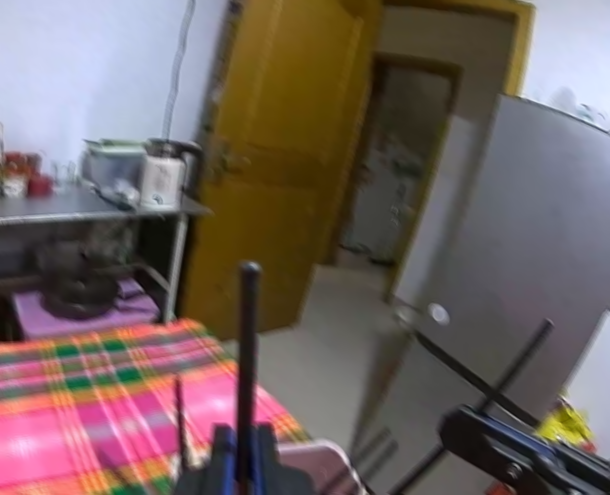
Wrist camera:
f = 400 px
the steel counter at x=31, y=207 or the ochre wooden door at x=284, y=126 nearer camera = the steel counter
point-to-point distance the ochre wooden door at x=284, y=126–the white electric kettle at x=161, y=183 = 0.65 metres
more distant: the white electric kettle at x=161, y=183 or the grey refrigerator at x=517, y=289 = the white electric kettle
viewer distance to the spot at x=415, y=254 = 3.06 metres
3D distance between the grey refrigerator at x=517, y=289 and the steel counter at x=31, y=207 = 1.45 metres
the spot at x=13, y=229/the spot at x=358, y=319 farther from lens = the spot at x=358, y=319
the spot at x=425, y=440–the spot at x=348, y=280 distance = 2.33 metres
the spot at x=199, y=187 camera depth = 1.52 metres
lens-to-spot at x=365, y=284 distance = 3.49 metres
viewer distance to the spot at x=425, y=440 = 1.12 metres
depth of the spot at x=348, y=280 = 3.43 metres
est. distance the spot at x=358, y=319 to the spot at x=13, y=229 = 2.18 metres
